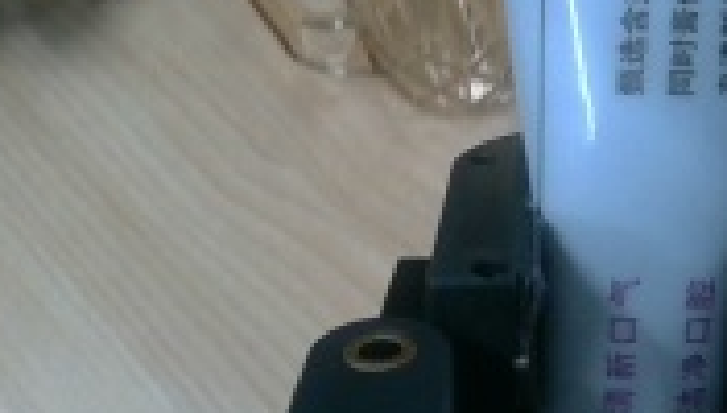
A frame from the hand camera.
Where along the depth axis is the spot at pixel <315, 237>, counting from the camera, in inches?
12.0
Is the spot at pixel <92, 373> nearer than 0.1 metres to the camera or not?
No.
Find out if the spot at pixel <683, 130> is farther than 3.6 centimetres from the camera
Yes.
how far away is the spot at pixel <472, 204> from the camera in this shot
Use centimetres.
8.8
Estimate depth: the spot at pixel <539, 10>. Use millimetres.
76
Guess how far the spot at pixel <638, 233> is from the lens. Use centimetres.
8.0
